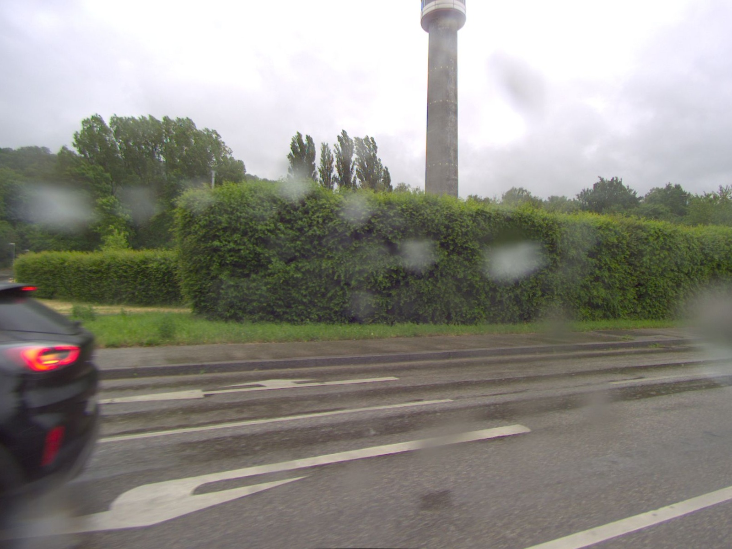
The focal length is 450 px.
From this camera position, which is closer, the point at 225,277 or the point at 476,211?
the point at 225,277

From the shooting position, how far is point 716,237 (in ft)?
64.4

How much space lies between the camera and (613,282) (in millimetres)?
16909

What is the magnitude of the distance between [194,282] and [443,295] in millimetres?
7563

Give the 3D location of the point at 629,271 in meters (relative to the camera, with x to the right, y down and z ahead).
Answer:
(10.04, -0.11, 17.15)

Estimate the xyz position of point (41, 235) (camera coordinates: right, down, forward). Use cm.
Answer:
(-5381, -623, 7503)

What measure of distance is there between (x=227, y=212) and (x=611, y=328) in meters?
12.6

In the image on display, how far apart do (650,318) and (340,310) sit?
38.4 feet

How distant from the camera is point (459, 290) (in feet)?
46.1

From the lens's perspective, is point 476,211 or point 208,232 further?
point 476,211

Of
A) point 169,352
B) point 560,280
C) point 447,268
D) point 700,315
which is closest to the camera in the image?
point 169,352

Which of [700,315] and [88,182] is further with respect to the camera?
[88,182]

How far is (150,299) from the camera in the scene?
21.5 m

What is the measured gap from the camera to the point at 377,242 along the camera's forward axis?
1338 cm

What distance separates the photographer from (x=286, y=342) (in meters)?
10.3

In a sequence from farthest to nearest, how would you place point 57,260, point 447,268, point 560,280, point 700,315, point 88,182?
point 88,182
point 57,260
point 700,315
point 560,280
point 447,268

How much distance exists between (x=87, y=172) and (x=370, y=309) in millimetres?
82588

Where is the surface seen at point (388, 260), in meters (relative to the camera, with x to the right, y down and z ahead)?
(0.67, -0.39, 13.29)

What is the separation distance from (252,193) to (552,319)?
34.3 ft

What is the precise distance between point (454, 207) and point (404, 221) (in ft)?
6.32

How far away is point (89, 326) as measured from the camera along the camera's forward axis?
3.10 m

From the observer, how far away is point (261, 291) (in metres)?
12.7

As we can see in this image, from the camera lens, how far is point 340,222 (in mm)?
12865
